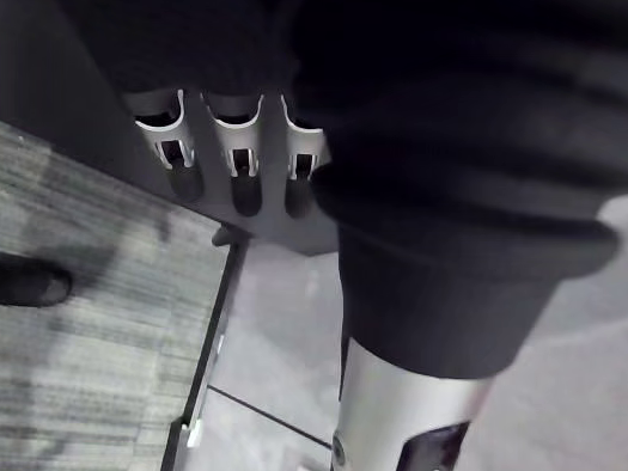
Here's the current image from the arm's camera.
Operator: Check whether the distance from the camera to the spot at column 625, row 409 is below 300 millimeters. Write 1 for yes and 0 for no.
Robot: 1
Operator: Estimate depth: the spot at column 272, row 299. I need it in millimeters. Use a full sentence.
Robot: The spot at column 272, row 299 appears at a camera distance of 568 millimeters.
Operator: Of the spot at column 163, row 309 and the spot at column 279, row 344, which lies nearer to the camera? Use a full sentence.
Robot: Between the spot at column 163, row 309 and the spot at column 279, row 344, the one closer to the camera is the spot at column 279, row 344.
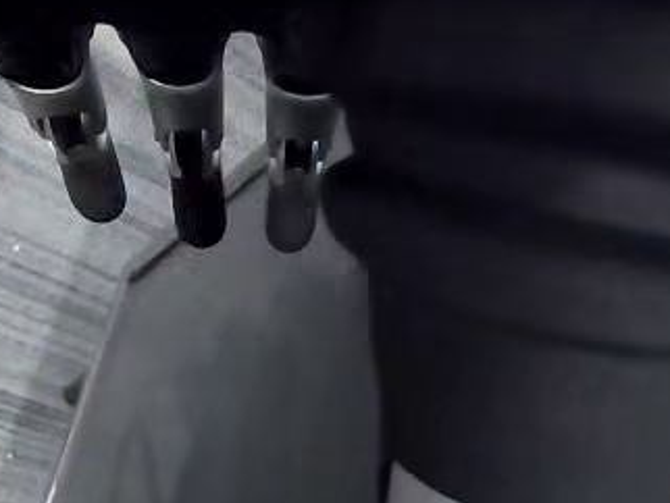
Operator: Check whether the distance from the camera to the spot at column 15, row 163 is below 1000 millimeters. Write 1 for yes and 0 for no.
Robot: 1
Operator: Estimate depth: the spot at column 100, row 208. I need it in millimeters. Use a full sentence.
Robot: The spot at column 100, row 208 appears at a camera distance of 184 millimeters.
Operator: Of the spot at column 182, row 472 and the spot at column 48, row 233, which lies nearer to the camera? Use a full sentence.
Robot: Between the spot at column 182, row 472 and the spot at column 48, row 233, the one closer to the camera is the spot at column 182, row 472.
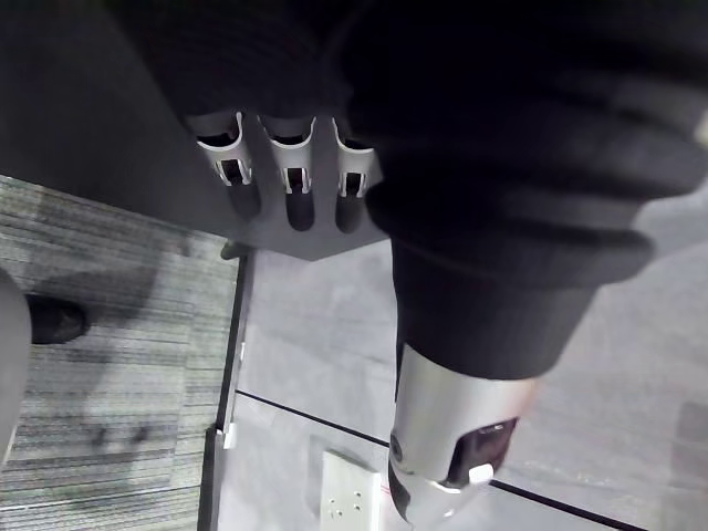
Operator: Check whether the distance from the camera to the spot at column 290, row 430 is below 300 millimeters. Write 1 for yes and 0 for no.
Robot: 0
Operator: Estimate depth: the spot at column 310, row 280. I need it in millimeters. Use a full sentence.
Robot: The spot at column 310, row 280 appears at a camera distance of 546 millimeters.
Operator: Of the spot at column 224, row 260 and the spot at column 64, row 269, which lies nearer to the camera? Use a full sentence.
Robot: Between the spot at column 224, row 260 and the spot at column 64, row 269, the one closer to the camera is the spot at column 64, row 269.
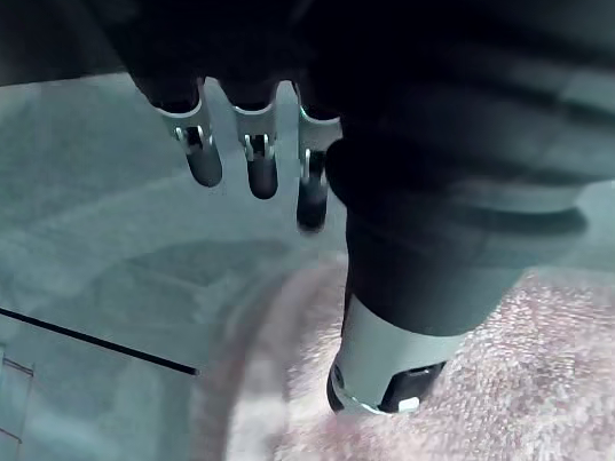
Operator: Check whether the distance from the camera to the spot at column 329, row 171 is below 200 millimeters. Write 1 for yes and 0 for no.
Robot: 1
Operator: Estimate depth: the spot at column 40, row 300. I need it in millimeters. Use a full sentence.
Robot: The spot at column 40, row 300 appears at a camera distance of 276 millimeters.
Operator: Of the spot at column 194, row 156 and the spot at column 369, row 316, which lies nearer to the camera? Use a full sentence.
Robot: Between the spot at column 194, row 156 and the spot at column 369, row 316, the one closer to the camera is the spot at column 369, row 316.
